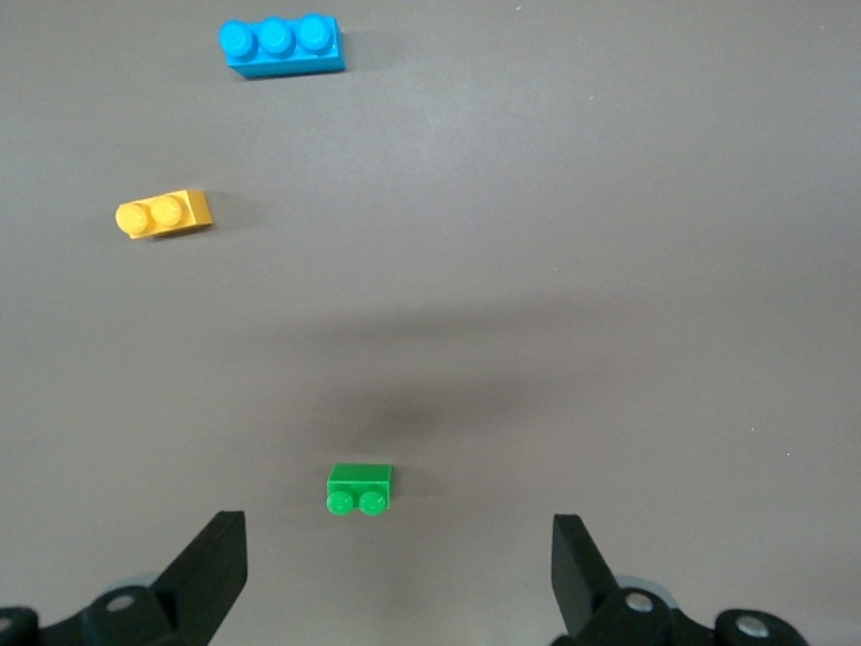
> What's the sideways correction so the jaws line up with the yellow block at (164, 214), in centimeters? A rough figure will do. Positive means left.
23
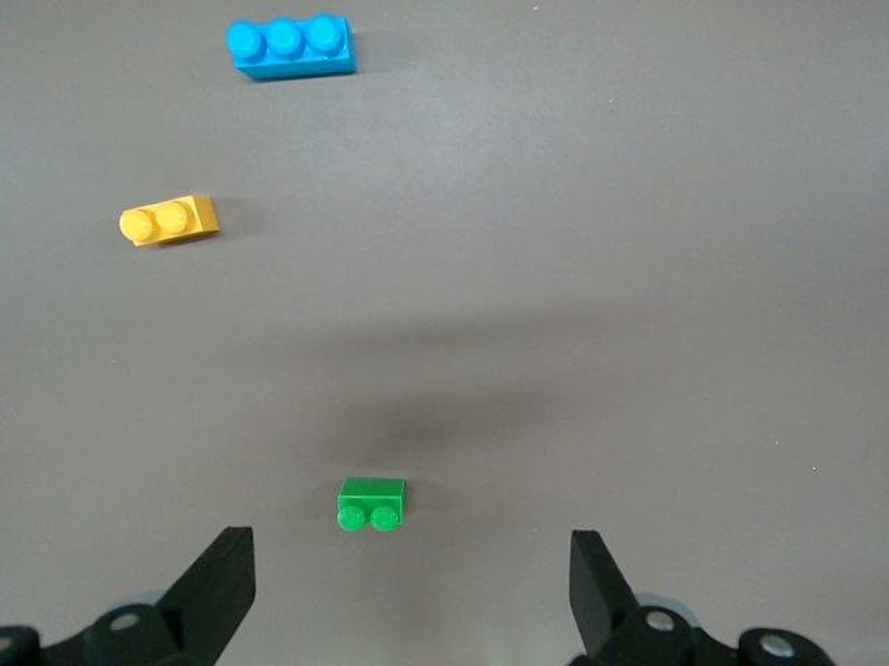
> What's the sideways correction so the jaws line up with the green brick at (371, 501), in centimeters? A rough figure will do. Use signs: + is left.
7
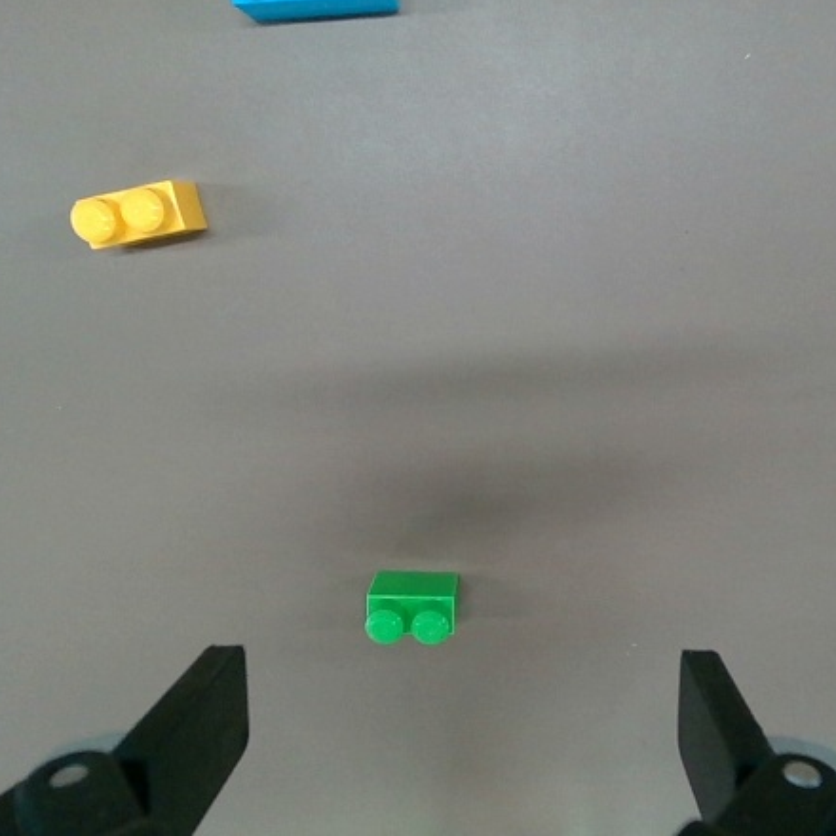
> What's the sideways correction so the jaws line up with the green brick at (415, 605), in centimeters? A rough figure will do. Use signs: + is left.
6
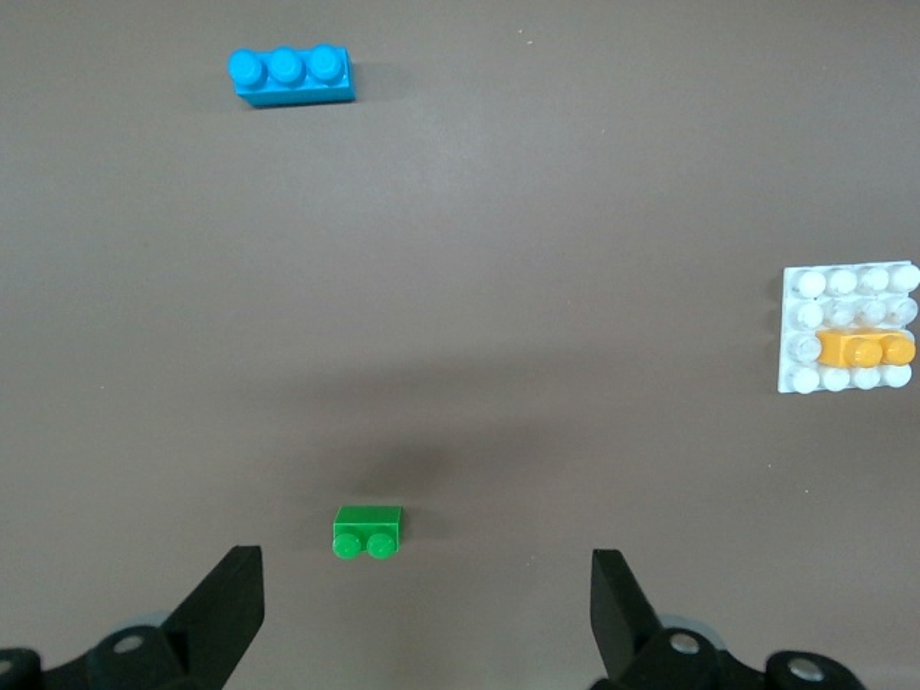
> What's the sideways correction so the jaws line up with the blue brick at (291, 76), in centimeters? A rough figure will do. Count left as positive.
13
